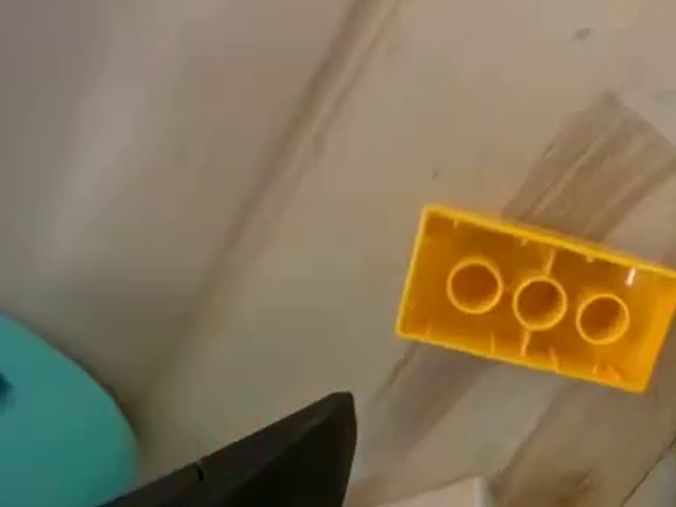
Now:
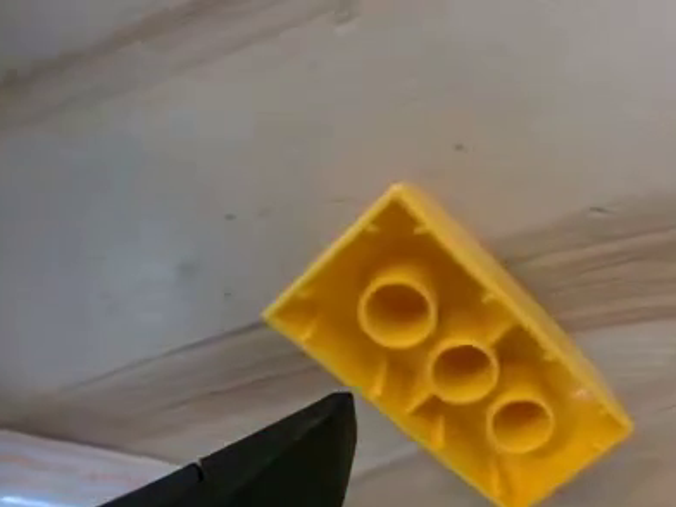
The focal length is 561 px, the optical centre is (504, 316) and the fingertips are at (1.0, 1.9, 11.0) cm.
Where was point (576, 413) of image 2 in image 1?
[638, 286]
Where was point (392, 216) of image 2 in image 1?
[434, 225]
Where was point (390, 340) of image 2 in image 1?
[482, 308]
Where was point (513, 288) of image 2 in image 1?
[537, 229]
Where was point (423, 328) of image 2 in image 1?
[497, 287]
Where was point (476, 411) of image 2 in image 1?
[567, 326]
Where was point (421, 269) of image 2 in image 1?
[474, 249]
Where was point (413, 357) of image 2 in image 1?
[504, 311]
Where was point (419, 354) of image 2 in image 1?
[506, 307]
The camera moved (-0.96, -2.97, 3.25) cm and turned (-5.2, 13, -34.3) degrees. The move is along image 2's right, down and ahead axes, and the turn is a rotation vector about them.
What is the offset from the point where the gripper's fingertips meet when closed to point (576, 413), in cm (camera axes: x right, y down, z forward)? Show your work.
Same point in image 1: (638, 286)
Lens distortion: small
Without the rotation = (638, 286) rotated by (5.2, -13, 34.3) degrees = (524, 281)
Shift in y = 281 − 413 = -132 px
Pixels from centre = 281 − 316 = -35 px
Depth = (focal length × move down − pixels from centre × move ahead) / shift = (561 × (-2.97) − (-35) × 3.25) / (-132) = (-1666.17 − (-113.75)) / (-132) = -1552.42 / (-132) = 11.8 cm
Right of the camera = (x − centre x) × depth / focal length = (576 − 504) × 11.8 / 561 = 1.5 cm
Down from the camera = (y − centre y) × depth / focal length = (413 − 316) × 11.8 / 561 = 2.0 cm
From the fingertips = (right, down, depth) − fingertips = (1.5, 2.0, 11.8) − (1.0, 1.9, 11.0) = (0.5, 0.1, 0.8) cm
Between the fingers? maybe
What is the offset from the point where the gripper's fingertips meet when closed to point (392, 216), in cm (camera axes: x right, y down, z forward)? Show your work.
Same point in image 1: (434, 225)
Lens distortion: small
Without the rotation = (434, 225) rotated by (5.2, -13, 34.3) degrees = (389, 106)
Shift in y = 106 − 216 = -110 px
Pixels from centre = 106 − 316 = -210 px
Depth = (focal length × move down − pixels from centre × move ahead) / shift = (561 × (-2.97) − (-210) × 3.25) / (-110) = (-1666.17 − (-682.5)) / (-110) = -983.67 / (-110) = 8.9 cm
Right of the camera = (x − centre x) × depth / focal length = (392 − 504) × 8.9 / 561 = -1.8 cm
Down from the camera = (y − centre y) × depth / focal length = (216 − 316) × 8.9 / 561 = -1.6 cm
From the fingertips = (right, down, depth) − fingertips = (-1.8, -1.6, 8.9) − (1.0, 1.9, 11.0) = (-2.8, -3.5, -2.1) cm
Between the fingers? no
